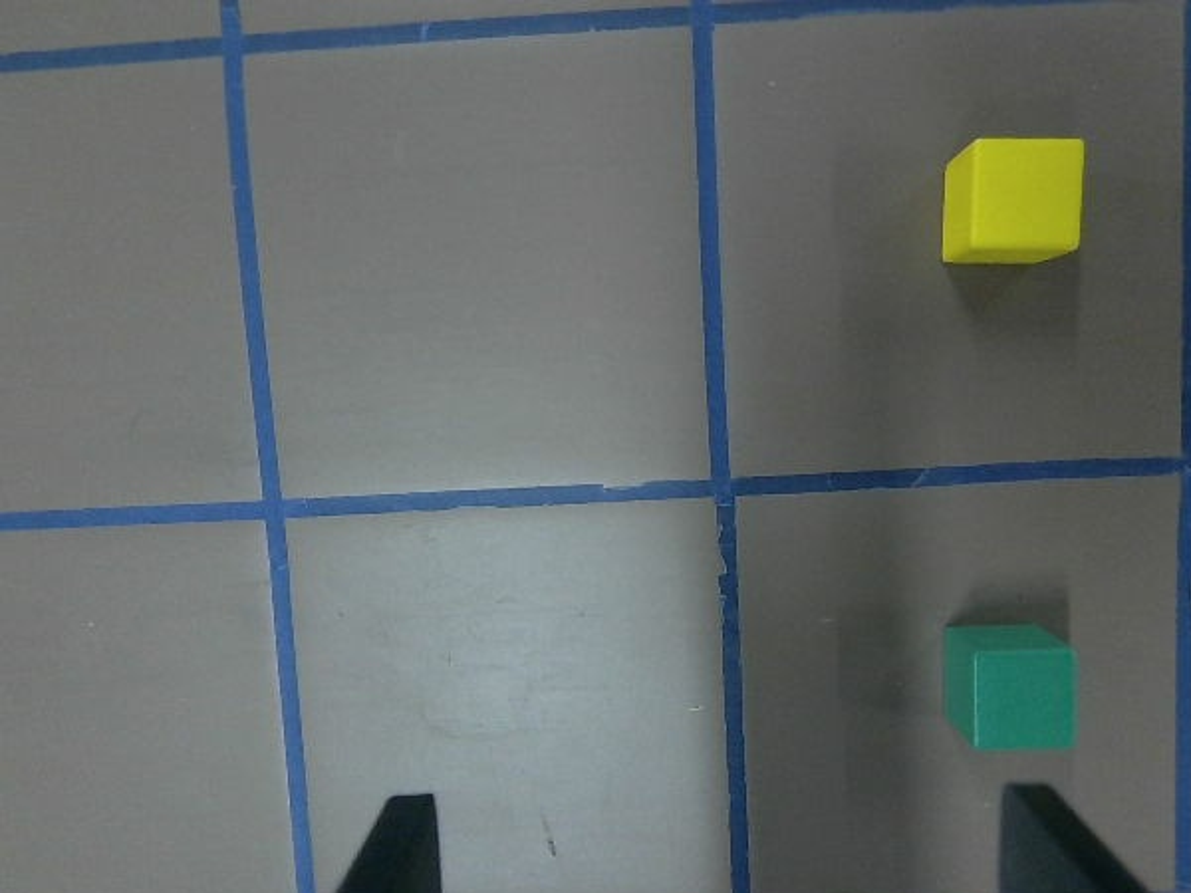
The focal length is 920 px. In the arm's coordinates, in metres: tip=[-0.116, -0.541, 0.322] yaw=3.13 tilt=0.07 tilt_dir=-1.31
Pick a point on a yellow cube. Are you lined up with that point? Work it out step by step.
Yellow cube: at (1013, 189)
Spot straight below the gripper: (680, 557)
Offset right in the picture ≈ 0.154 m
Offset up in the picture ≈ 0.173 m
Picture right, in the arm's axes = (cos(yaw), sin(yaw)) = (cos(3.13), sin(3.13)) = (-1.000, 0.012)
Picture up, in the arm's axes = (-sin(yaw), cos(yaw)) = (-0.012, -1.000)
Move = offset right × picture right + offset up × picture up = 0.154 × (-1.000, 0.012) + 0.173 × (-0.012, -1.000) = (-0.156, -0.171) m
New position = tip + move = (-0.116, -0.541) + (-0.156, -0.171) = (-0.272, -0.712) m
Distance to move = √((-0.156)² + (-0.171)²) = 0.231 m
Lined up (within 0.02 m)? 0.231 ≥ 0.02, so no
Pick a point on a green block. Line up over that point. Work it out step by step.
Green block: at (1007, 673)
Spot straight below the gripper: (680, 557)
Offset right in the picture ≈ 0.154 m
Offset up in the picture ≈ -0.052 m
Picture right, in the arm's axes = (cos(yaw), sin(yaw)) = (cos(3.13), sin(3.13)) = (-1.000, 0.012)
Picture up, in the arm's axes = (-sin(yaw), cos(yaw)) = (-0.012, -1.000)
Move = offset right × picture right + offset up × picture up = 0.154 × (-1.000, 0.012) + (-0.052) × (-0.012, -1.000) = (-0.153, 0.054) m
New position = tip + move = (-0.116, -0.541) + (-0.153, 0.054) = (-0.269, -0.487) m
Distance to move = √((-0.153)² + 0.054²) = 0.162 m
Lined up before moving (within 0.02 m)? 0.162 ≥ 0.02, so no
